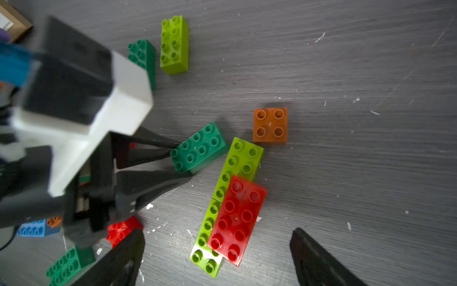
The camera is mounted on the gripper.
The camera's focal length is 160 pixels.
What is the fingertip distance to the red brick seen at <237, 217>, in centimetres? Answer in JSON.
Answer:
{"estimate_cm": 4.1}
Which way is the small square orange brick seen at <270, 125>, left or right of the gripper jaws? Answer in JSON.
Answer:
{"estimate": "right"}
How much approach distance remains between the fingertips and the small square orange brick seen at <270, 125>, in centimetres? Answer in JSON.
Answer:
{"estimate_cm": 8.6}
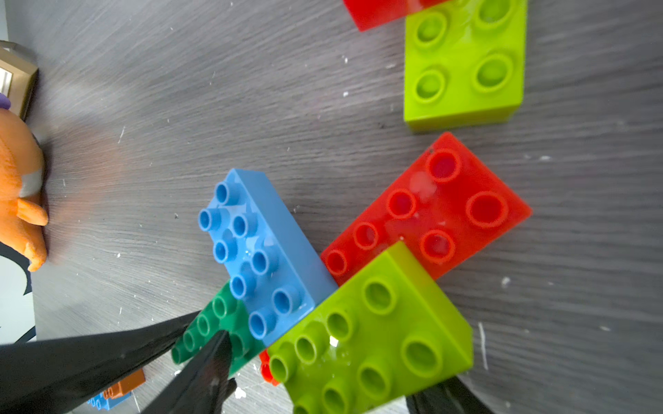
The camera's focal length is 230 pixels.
What is the fingertip distance to the red brick seen at <430, 212>, in centimetres? Answer in JSON.
Answer:
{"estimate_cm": 6.4}
Which way is the loose lime brick seen at <462, 68>, left or right of the gripper jaws? Answer in JSON.
Answer:
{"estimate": "right"}
How much approach distance remains between the fingertips and the loose lime brick seen at <462, 68>, in centimetres? Answer in JSON.
Answer:
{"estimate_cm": 2.0}
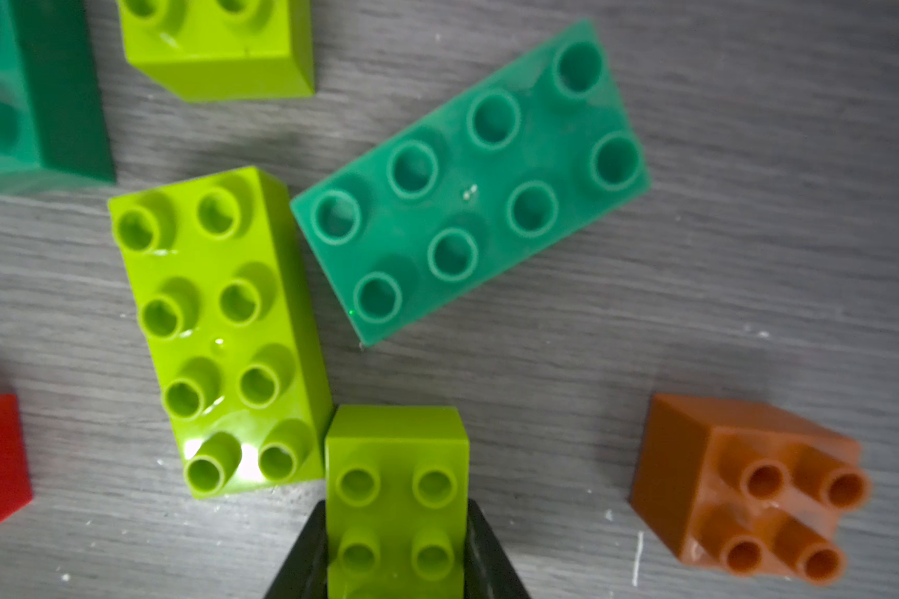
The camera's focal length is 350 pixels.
What is the fingertip distance to the lime lego brick seen at <396, 457>, in centimetres? Answer in JSON.
Answer:
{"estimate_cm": 2.9}
Which way is the dark green brick seen at <470, 184>, left or right of the gripper jaws? Answer in JSON.
Answer:
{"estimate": "right"}
How much approach distance remains between the fingertips and the dark green brick seen at <470, 184>, in centimetres? Answer in JSON.
Answer:
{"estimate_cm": 0.9}
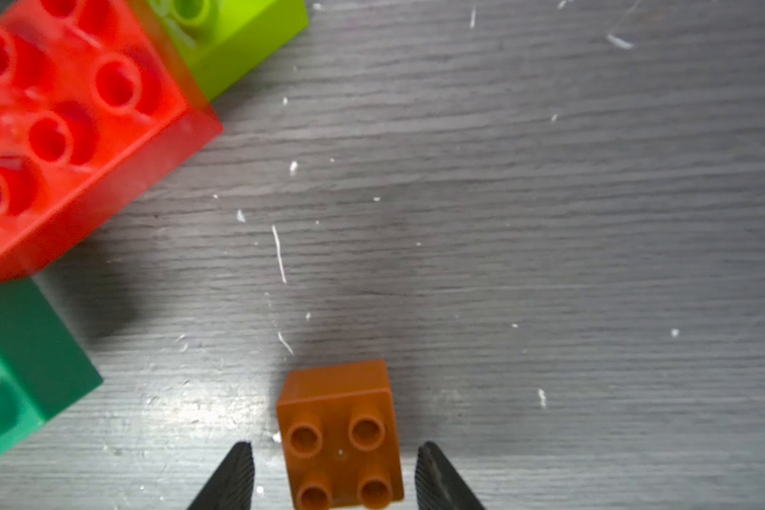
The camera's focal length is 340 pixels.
What is the fingertip distance to the orange brick seen at <340, 439>, in centimetres? Answer in JSON.
Answer:
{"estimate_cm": 1.3}
